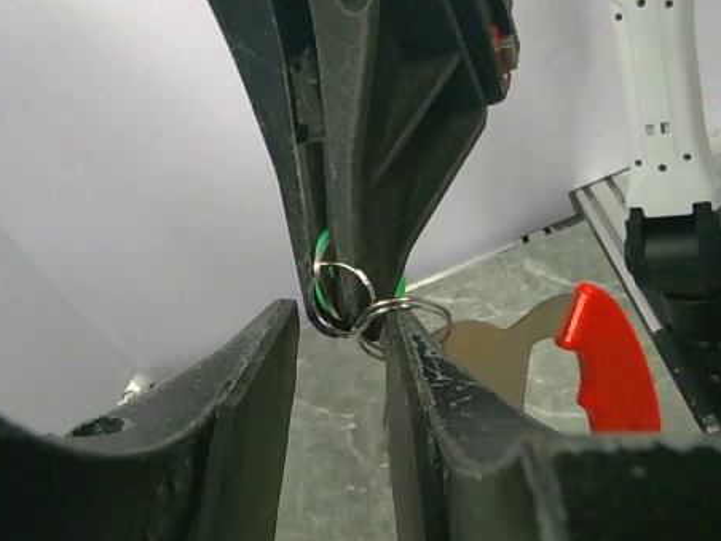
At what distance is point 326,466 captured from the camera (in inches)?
25.81

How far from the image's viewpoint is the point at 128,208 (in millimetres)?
824

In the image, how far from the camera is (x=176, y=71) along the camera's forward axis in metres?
0.716

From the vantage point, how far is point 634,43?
43.8 centimetres

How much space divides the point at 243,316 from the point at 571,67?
0.560 meters

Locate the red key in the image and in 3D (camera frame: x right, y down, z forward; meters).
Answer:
(610, 358), at (0.076, 0.027, 0.190)

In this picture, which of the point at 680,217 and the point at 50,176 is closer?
the point at 680,217

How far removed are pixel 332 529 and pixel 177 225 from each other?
1.466 feet

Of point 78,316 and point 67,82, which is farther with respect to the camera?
point 78,316

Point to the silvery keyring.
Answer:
(404, 304)

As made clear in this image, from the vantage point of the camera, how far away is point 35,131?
2.506ft

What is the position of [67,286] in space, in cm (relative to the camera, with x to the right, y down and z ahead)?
(-42.3, 2.3, 90.5)

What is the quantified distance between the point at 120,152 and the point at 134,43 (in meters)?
0.142

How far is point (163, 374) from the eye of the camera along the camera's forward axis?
1.002 m

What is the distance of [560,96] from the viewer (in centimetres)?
72.9

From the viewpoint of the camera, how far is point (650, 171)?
18.23 inches

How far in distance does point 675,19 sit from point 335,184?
1.280 ft

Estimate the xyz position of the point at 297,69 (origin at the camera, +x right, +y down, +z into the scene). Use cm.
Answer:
(-1.5, -4.8, 14.6)

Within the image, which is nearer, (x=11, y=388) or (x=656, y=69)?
(x=656, y=69)
